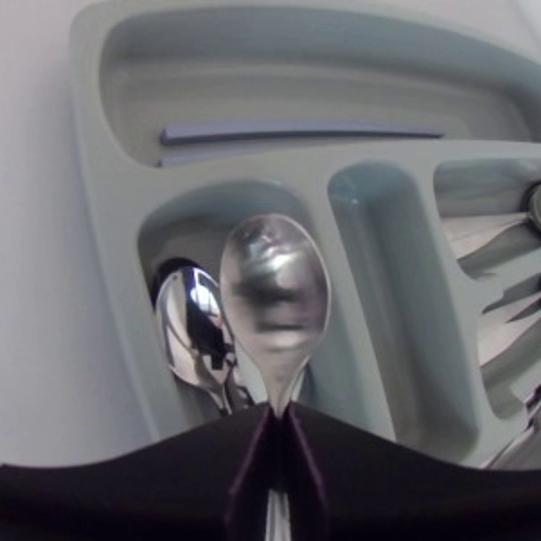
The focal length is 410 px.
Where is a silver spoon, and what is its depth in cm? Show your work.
Location: (189, 315)
Edges: (177, 269), (212, 399)
Span in pixels = √((212 - 177)² + (399 - 269)²) = 135 px
True span ≈ 4.3 cm
Distance = focal length × true span / span in pixels = 410 × 4.3 / 135 = 13.1 cm
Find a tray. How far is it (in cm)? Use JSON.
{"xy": [178, 62], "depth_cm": 15.6}
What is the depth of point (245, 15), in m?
0.141
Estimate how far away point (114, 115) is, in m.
0.145
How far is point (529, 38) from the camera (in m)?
0.379
